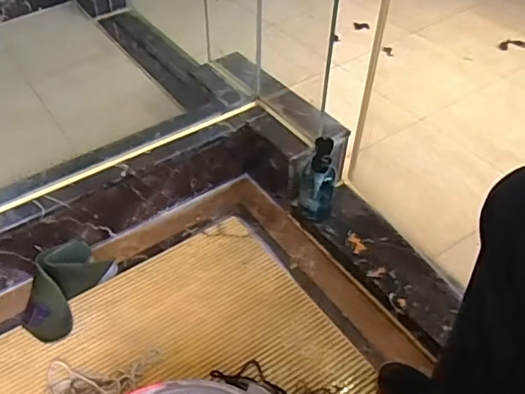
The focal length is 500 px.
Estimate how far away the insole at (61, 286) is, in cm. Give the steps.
Edges: (90, 246), (26, 330)
Actual size ≈ 18.9 cm
Size in the image = √((90 − 26)² + (330 − 246)²) = 106 px
Distance = focal length × actual size / size in the image = 500 × 18.9 / 106 = 89.2 cm
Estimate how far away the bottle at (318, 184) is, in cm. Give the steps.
Edges: (327, 136), (310, 220)
Actual size ≈ 15.9 cm
Size in the image = √((327 − 310)² + (220 − 136)²) = 86 px
Distance = focal length × actual size / size in the image = 500 × 15.9 / 86 = 92.4 cm
